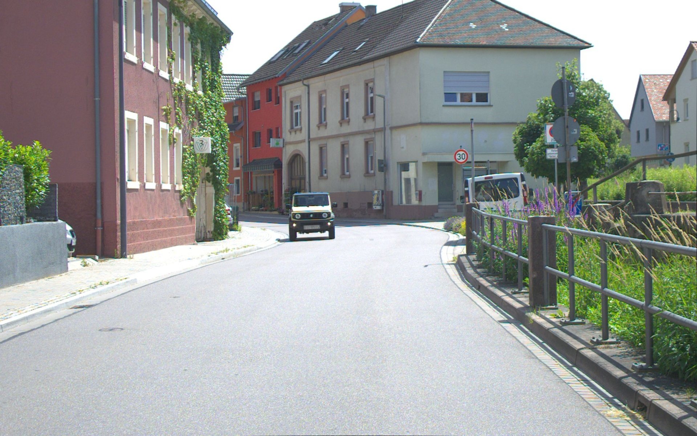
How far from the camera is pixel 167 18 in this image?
3395 centimetres

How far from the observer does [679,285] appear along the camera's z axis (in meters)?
9.42

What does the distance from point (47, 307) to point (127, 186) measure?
13.2 m

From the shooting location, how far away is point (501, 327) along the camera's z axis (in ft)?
46.3

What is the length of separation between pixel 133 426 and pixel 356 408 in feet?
5.40

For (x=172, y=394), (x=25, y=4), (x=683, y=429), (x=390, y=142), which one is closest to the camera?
(x=683, y=429)

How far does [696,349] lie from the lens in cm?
908

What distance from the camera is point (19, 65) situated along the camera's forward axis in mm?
28712

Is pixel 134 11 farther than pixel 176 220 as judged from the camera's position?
No

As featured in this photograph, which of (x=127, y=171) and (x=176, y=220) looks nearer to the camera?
(x=127, y=171)

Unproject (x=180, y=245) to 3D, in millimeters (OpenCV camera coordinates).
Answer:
(-4690, 882, 35215)

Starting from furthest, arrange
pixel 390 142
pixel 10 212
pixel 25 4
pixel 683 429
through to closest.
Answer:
pixel 390 142, pixel 25 4, pixel 10 212, pixel 683 429

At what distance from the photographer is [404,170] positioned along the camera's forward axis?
65.8 metres

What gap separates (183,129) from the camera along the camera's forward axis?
3575cm

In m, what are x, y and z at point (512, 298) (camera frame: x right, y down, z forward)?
(2.25, 1.14, 16.81)

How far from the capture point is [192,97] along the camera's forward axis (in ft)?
123

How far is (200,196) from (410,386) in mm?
29242

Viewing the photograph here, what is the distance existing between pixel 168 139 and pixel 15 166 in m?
13.8

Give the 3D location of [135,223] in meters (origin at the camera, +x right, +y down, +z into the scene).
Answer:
(-4.90, 0.23, 28.95)

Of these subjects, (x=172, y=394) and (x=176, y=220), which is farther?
(x=176, y=220)

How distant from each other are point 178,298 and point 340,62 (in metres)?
56.8

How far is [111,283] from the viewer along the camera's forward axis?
20.5 m

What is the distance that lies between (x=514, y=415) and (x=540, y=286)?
9522 mm
